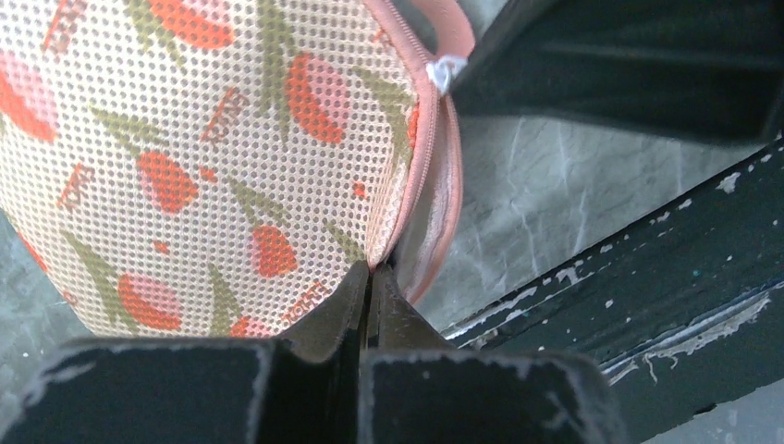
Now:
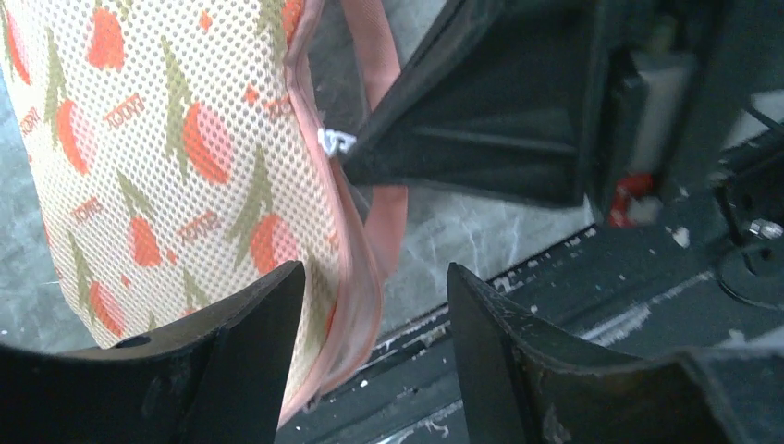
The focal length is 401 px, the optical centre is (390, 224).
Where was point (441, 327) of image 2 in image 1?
[493, 330]
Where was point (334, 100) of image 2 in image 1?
hidden
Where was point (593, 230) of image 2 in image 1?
[688, 201]
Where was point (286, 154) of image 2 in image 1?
moved
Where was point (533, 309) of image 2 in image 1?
[609, 303]
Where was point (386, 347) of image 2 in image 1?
hidden
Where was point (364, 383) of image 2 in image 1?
hidden
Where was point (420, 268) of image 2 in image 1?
[462, 263]
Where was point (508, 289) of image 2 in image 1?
[575, 281]
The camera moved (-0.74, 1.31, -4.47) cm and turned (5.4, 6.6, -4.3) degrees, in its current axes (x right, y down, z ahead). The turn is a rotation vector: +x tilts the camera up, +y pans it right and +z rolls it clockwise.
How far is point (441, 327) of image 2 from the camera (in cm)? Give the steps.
In image 1: (493, 330)
Lens distortion: small
Without the rotation = (493, 330) rotated by (-5.4, -6.6, 4.3) degrees = (438, 375)
Parallax in y = 375 - 327 = 48 px
Pixels from centre = 375 - 224 = 151 px
Depth = (focal length × move down - pixels from centre × move ahead) / parallax = (401 × 1.31 - 151 × (-4.47)) / 48 = (525.31 - (-674.97)) / 48 = 1200.28 / 48 = 25.0 cm
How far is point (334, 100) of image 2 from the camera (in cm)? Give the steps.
In image 1: hidden, so can't triangulate
Depth by eye ≈ 22.3 cm
